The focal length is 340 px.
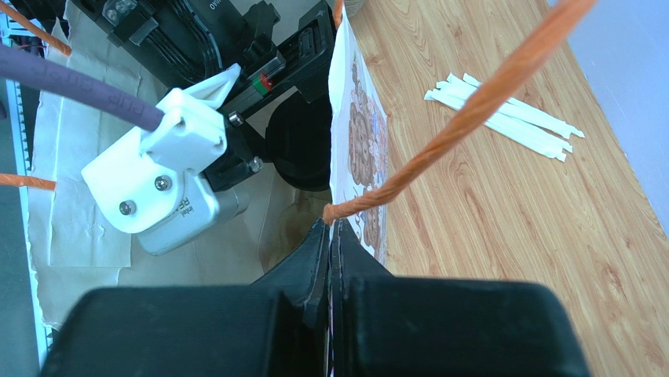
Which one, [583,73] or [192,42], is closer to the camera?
[192,42]

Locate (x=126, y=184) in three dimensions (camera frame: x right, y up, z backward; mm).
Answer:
(-75, 0, -124)

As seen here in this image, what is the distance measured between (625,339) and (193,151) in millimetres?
655

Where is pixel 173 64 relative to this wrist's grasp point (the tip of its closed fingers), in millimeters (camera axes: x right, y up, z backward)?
(-77, 78, -17)

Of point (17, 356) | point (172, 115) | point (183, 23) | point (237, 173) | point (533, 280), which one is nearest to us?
point (172, 115)

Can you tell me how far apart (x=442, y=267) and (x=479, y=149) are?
0.195m

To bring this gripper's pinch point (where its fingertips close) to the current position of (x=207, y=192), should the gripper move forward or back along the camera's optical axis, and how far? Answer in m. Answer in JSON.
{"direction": "back", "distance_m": 0.029}

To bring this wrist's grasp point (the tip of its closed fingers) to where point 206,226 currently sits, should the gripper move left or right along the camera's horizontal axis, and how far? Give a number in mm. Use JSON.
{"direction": "left", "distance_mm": 45}

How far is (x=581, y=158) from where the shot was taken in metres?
0.566

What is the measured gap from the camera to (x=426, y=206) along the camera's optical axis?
46.9 cm

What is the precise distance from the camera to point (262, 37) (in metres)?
0.160

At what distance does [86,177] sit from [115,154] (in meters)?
0.016

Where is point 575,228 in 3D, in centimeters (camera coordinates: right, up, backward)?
(38.3, -6.6, -52.3)

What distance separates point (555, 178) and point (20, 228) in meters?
0.708

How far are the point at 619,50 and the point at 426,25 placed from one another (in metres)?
0.330

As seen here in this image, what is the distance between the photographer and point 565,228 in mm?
519

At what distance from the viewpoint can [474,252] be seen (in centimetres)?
46.8

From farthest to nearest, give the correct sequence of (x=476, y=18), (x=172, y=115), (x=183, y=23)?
(x=476, y=18)
(x=183, y=23)
(x=172, y=115)

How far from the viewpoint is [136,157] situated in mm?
123

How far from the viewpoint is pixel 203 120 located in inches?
3.97

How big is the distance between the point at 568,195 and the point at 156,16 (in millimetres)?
608

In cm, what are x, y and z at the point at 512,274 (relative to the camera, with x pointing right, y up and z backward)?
(25.6, -12.5, -47.3)

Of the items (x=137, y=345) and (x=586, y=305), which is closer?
(x=137, y=345)

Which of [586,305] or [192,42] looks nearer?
[192,42]

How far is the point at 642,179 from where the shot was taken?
0.578 m

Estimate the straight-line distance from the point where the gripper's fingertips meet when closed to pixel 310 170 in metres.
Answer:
0.126

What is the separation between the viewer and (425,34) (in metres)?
0.555
